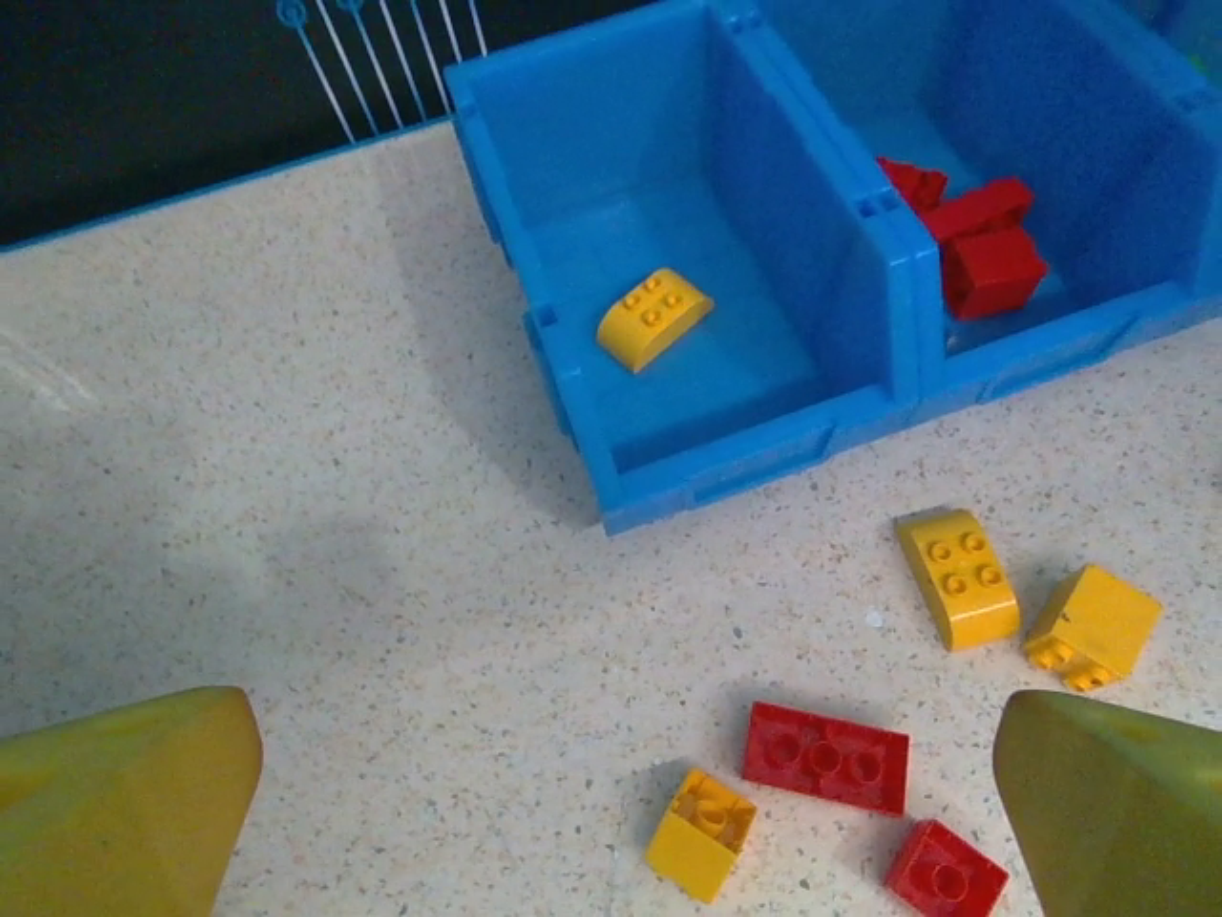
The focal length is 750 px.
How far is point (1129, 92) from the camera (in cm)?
33.7
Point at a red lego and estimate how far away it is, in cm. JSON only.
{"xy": [804, 753], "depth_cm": 30.7}
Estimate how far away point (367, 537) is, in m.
0.388
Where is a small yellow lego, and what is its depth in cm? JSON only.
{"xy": [707, 822], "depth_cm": 29.4}
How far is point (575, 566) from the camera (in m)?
0.370
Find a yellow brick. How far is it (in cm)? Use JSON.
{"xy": [957, 568], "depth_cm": 33.3}
